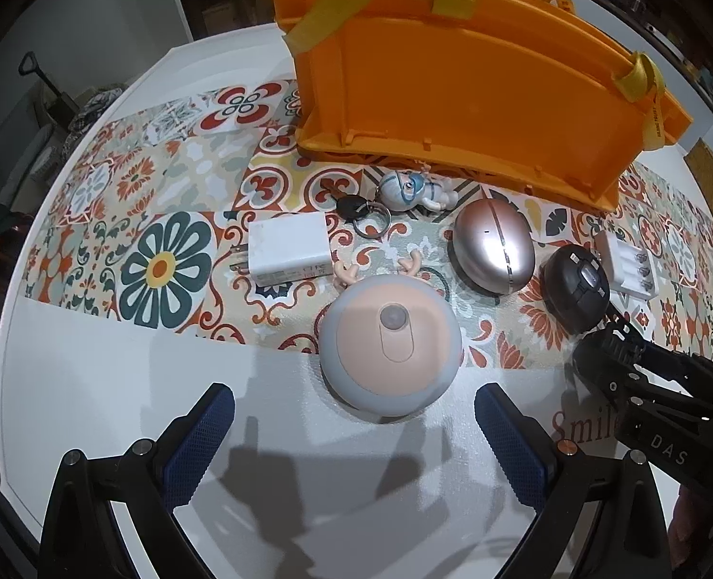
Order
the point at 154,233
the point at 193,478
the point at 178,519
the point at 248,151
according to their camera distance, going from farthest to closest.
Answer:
1. the point at 248,151
2. the point at 154,233
3. the point at 178,519
4. the point at 193,478

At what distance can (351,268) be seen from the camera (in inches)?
6.96

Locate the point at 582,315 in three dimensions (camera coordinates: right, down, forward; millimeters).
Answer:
(143, 14, 145)

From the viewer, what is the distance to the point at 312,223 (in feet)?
0.536

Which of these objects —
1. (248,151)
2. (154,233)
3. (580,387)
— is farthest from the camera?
(248,151)

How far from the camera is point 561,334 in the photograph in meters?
0.161

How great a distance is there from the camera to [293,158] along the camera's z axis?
0.215 meters

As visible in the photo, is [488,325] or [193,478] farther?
[488,325]

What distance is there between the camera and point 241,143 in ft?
0.741

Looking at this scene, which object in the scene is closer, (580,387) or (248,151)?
(580,387)

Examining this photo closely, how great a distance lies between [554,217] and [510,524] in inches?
9.00

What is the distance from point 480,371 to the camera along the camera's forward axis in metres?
0.155

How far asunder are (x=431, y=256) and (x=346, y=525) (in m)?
0.170

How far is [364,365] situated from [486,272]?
0.282ft

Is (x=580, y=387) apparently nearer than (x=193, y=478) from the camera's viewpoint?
No

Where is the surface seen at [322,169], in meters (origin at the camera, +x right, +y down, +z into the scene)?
(-0.026, -0.092, 0.209)

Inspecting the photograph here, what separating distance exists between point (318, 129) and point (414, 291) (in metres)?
0.147

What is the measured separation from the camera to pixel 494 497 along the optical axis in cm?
12.7

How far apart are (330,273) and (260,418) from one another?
93mm

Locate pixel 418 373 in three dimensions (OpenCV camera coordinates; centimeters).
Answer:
(2.8, 3.8, 12.6)

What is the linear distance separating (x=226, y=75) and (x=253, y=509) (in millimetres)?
462

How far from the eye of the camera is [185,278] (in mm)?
177

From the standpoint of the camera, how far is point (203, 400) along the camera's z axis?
0.088m
